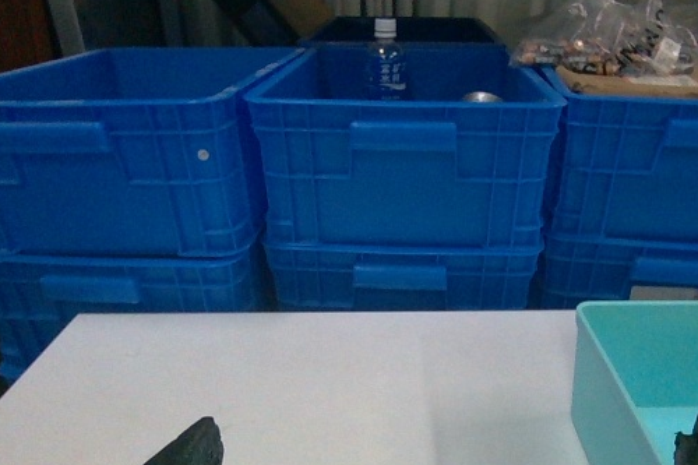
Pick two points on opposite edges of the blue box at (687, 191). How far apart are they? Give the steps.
Real size ≈ 15.7 cm
Edges: (685, 241), (693, 100)
Size in pixels = √((693 - 685)² + (241 - 100)²) = 141 px
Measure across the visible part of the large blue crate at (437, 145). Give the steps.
Real size ≈ 28.9 cm
Edges: (261, 145), (549, 145)
Size in pixels = 549 - 261 = 288 px
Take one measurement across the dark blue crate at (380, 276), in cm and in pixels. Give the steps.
Real size ≈ 29.2 cm
Edges: (273, 276), (530, 278)
Size in pixels = √((530 - 273)² + (278 - 276)²) = 257 px
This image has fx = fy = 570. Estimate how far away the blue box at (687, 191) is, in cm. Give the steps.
Depth = focal length · real size / size in pixels = 570 · 15.7 / 141 = 63.5 cm
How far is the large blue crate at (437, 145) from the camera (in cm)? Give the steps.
Depth = focal length · real size / size in pixels = 570 · 28.9 / 288 = 57.2 cm
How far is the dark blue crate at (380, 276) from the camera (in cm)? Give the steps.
Depth = focal length · real size / size in pixels = 570 · 29.2 / 257 = 64.8 cm
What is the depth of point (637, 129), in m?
0.585
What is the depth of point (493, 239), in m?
0.616
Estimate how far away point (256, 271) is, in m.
0.638
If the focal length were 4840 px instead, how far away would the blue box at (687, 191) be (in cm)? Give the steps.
Depth = focal length · real size / size in pixels = 4840 · 15.7 / 141 = 538.9 cm
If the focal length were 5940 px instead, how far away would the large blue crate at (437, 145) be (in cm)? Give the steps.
Depth = focal length · real size / size in pixels = 5940 · 28.9 / 288 = 596.1 cm
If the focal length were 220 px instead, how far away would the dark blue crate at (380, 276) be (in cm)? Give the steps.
Depth = focal length · real size / size in pixels = 220 · 29.2 / 257 = 25.0 cm
